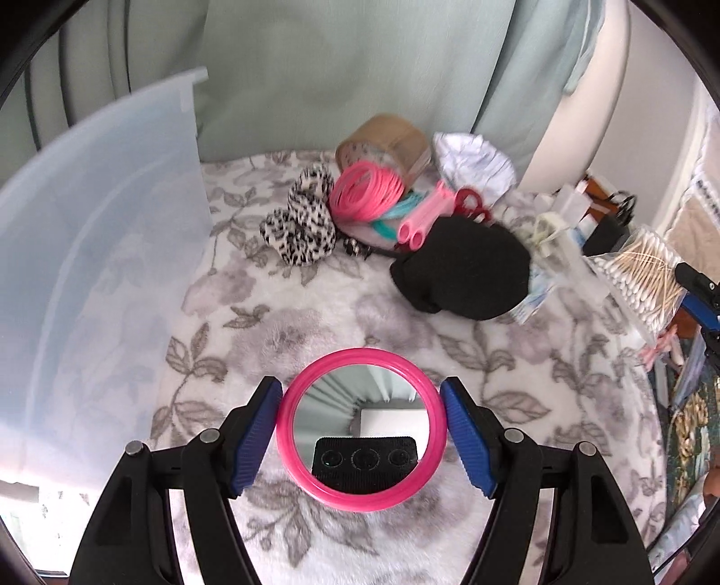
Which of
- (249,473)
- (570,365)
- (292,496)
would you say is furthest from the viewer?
(570,365)

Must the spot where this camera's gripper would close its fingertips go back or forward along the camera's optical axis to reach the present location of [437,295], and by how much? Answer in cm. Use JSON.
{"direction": "forward", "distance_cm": 5.8}

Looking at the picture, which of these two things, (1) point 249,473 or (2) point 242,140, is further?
(2) point 242,140

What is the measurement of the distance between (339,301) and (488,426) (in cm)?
15.0

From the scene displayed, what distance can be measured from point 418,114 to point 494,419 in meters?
0.352

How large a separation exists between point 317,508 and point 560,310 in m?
0.269

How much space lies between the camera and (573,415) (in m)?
0.159

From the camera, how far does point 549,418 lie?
15.9 centimetres

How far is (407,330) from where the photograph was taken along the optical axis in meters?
0.197

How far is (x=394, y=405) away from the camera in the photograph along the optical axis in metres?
0.110

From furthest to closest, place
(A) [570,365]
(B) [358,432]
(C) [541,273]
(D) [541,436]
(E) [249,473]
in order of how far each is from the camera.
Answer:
(C) [541,273]
(A) [570,365]
(D) [541,436]
(B) [358,432]
(E) [249,473]

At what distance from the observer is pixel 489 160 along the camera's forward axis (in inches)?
10.68

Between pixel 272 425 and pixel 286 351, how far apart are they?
0.086 metres

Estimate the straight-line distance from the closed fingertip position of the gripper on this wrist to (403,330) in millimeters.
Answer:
77

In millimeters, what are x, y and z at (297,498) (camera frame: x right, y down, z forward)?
(-33, 107, 127)

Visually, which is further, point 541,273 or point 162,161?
point 541,273

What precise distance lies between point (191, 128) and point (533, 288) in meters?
0.338

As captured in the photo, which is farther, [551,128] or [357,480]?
[551,128]

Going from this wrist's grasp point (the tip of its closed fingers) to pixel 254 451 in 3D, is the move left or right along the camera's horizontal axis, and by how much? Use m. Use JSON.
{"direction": "left", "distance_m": 0.033}

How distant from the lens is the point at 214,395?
0.515 ft

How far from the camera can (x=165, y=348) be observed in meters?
0.171

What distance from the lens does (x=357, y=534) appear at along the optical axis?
0.381 ft

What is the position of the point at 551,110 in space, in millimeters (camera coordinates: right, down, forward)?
(277, -281, 242)

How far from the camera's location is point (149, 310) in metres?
0.155

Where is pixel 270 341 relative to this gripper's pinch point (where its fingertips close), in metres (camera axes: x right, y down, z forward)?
(-0.059, -0.011, 0.054)

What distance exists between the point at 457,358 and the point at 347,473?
0.408ft

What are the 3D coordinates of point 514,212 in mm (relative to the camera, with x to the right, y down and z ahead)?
(216, -131, 319)
